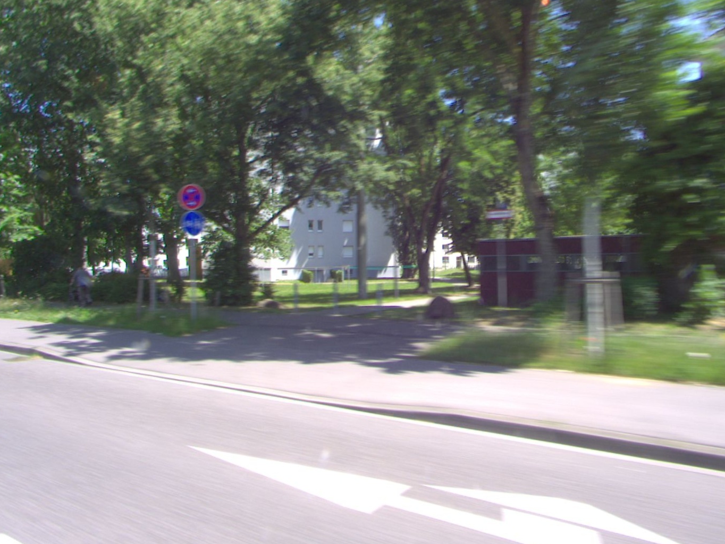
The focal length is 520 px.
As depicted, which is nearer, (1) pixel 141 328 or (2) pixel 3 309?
(1) pixel 141 328

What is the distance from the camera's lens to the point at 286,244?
4634cm

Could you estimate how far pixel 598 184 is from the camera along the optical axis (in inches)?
292

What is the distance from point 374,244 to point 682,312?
46.4 meters

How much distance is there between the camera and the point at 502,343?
804 cm

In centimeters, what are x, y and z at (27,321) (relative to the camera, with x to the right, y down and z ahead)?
(-945, 135, 1560)

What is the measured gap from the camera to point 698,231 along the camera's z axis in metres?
10.8

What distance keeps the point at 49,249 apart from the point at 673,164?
27277 mm

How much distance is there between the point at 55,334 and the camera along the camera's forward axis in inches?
492

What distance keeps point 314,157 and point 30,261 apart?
17.4 m

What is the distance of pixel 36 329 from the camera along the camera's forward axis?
1344 centimetres

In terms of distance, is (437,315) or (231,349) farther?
(437,315)

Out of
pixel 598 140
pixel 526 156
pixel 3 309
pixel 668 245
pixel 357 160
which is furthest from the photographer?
pixel 357 160

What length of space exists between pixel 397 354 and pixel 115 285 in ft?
57.6

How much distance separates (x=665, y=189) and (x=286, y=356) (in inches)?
333

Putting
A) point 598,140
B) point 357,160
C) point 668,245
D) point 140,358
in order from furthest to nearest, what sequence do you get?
point 357,160 > point 668,245 > point 140,358 > point 598,140

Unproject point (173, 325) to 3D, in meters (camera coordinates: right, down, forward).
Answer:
(-4.38, 1.20, 12.57)

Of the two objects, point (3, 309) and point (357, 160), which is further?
point (357, 160)

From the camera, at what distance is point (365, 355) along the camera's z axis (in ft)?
29.3

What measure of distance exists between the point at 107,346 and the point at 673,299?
1247 cm

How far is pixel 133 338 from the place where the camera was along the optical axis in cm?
1176

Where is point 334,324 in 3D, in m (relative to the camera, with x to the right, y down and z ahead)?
(-0.69, 1.26, 13.20)

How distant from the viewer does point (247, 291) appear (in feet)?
65.5
